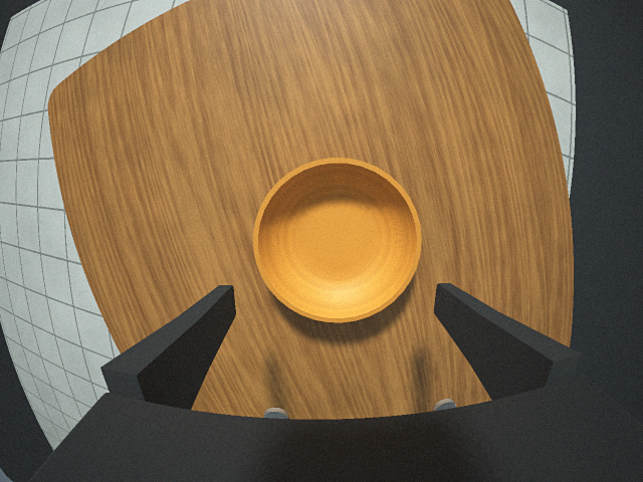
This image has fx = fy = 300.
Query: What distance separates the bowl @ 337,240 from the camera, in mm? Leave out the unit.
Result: 192
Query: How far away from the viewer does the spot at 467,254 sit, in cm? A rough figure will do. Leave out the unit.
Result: 20
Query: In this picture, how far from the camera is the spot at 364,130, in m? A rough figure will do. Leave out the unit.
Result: 0.18
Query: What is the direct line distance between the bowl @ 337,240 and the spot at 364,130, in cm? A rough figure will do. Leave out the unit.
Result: 7
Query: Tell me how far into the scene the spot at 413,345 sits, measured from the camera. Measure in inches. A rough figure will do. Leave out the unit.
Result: 8
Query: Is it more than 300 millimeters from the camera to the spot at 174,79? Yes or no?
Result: no
